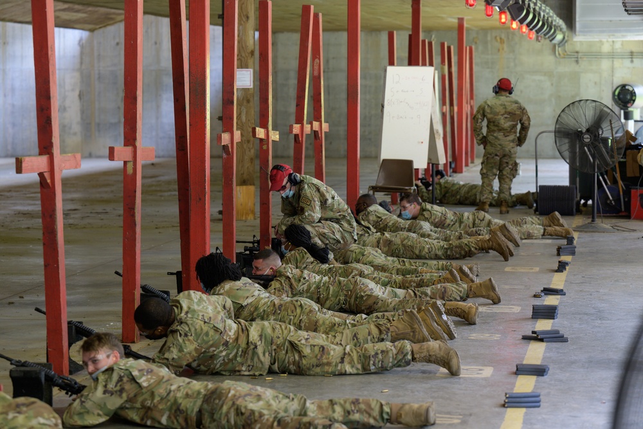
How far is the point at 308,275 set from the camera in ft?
40.1

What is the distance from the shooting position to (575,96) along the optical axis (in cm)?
5112

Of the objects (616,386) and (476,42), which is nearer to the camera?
(616,386)

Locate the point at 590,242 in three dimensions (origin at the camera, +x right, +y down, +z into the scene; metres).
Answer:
(3.20, 0.33, 20.09)

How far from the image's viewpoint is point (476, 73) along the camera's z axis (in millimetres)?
52840

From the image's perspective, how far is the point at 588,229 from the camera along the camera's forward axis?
21791 millimetres

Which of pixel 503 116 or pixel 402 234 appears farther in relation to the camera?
pixel 503 116

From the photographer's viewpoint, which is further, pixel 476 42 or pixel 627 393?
pixel 476 42

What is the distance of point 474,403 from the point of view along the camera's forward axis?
9071 mm

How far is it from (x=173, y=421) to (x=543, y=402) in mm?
2098

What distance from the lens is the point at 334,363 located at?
9.88m

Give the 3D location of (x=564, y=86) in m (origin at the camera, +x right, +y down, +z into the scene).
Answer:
(7.40, -3.89, 51.27)

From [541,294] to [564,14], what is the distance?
33521mm

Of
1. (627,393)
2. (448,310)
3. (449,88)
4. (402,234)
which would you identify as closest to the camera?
(627,393)

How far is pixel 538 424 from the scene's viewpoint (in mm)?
8392

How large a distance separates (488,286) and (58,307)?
4717 millimetres

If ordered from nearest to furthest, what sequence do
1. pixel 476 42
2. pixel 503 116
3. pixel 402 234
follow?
1. pixel 402 234
2. pixel 503 116
3. pixel 476 42

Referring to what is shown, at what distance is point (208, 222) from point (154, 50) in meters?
41.5

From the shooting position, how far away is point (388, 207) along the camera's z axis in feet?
67.9

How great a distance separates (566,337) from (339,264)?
393 cm

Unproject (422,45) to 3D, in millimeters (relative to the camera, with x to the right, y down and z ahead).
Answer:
(2116, -3556, 35468)

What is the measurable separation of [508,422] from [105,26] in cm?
4688

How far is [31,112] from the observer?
54.0m
